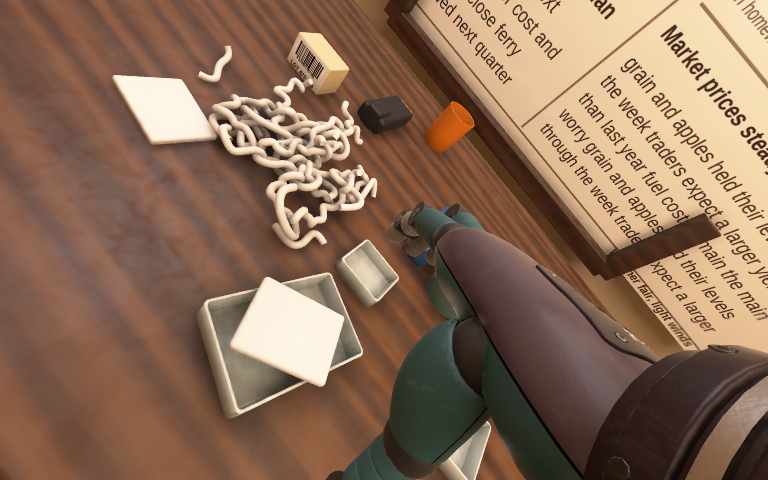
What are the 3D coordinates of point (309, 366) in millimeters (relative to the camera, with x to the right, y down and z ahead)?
(-73, 124, 328)

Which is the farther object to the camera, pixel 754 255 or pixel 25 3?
pixel 754 255

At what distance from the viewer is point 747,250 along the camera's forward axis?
3.045 feet

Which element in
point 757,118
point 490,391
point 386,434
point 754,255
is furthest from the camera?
point 754,255

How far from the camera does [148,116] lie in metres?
0.395

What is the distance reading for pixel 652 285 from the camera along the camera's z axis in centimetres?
108.5

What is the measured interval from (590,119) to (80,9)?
114.1 centimetres

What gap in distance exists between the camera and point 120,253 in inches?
12.56

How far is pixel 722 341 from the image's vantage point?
1051mm

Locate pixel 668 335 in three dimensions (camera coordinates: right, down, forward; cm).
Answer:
(105.8, 35.5, 124.5)

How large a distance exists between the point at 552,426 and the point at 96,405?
334mm

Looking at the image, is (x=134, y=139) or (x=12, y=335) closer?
(x=12, y=335)

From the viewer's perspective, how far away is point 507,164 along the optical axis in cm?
110.9

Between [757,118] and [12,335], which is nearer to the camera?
[12,335]

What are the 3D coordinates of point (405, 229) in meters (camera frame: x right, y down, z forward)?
(0.013, -0.006, 0.203)

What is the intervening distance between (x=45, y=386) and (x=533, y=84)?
3.932 feet

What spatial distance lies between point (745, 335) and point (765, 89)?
70.9 centimetres

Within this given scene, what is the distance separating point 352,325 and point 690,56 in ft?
3.489

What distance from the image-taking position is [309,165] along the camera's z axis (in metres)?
0.469

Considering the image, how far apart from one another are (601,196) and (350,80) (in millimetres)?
848

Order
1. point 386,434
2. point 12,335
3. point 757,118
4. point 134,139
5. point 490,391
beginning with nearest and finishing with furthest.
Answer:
point 490,391 → point 386,434 → point 12,335 → point 134,139 → point 757,118

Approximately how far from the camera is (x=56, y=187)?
1.030 feet

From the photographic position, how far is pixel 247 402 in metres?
0.319
